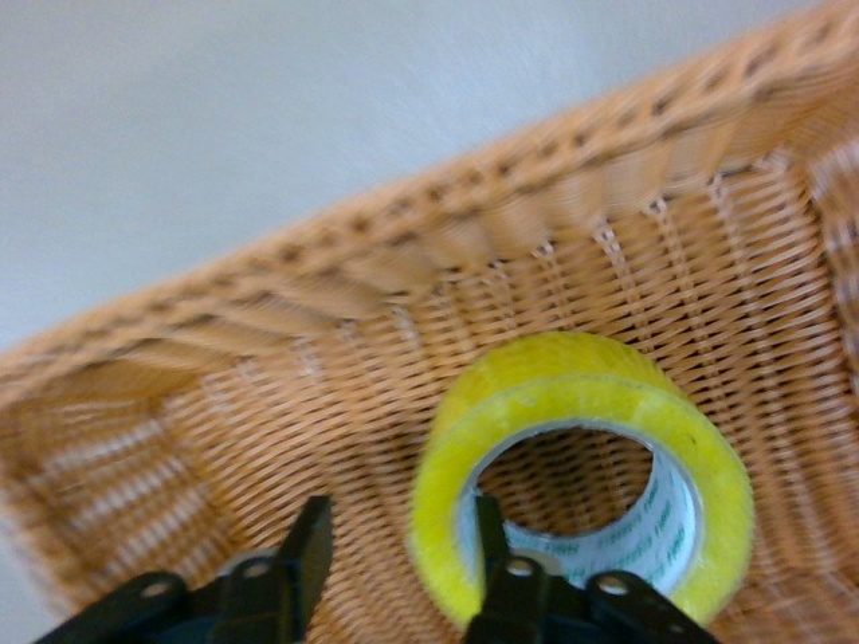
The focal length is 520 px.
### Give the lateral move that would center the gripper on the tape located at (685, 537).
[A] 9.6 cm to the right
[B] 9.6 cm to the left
[A]

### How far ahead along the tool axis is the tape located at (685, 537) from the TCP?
1.0 cm

